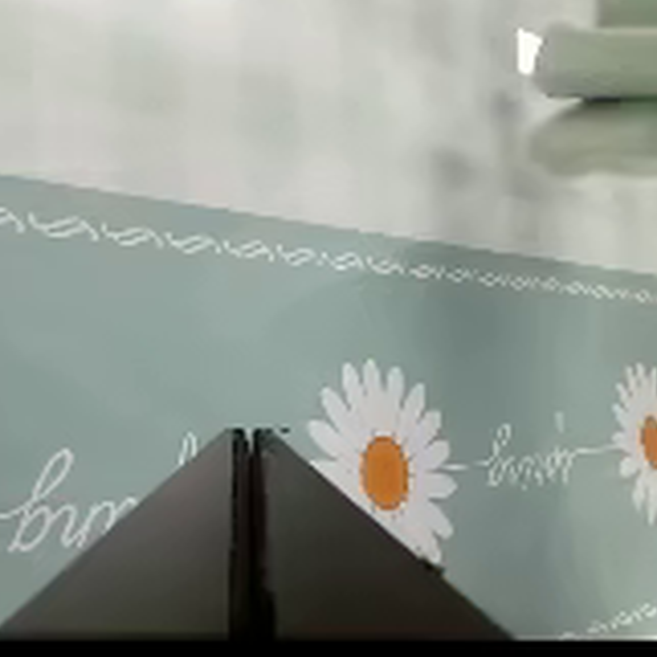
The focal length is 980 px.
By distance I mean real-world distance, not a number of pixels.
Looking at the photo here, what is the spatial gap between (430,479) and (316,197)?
0.548 feet

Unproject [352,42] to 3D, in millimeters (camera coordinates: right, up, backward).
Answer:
(14, 163, -559)

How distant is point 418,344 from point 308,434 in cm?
10.8

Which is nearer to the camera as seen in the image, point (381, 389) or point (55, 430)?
point (55, 430)

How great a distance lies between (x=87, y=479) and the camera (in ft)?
1.26

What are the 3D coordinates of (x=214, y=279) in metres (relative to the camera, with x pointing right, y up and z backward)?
(-0.053, 0.023, -0.453)

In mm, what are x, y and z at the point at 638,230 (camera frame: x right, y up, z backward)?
(245, 78, -795)

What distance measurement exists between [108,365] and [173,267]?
5.9 cm

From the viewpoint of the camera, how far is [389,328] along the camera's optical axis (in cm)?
54.3

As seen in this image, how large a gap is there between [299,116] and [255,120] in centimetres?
3.4

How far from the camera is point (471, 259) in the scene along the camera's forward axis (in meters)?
0.61

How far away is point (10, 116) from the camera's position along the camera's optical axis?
386 mm

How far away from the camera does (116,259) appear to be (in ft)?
1.36

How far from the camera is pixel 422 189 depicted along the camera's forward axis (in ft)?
1.92

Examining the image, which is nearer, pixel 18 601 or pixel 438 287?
pixel 18 601

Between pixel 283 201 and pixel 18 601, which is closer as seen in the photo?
pixel 18 601

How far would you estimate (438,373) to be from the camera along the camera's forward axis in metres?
0.57

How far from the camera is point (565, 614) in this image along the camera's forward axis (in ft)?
2.04

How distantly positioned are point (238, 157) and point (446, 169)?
17.6cm

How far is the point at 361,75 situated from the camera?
55.9cm

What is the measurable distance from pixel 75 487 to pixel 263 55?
0.25 m
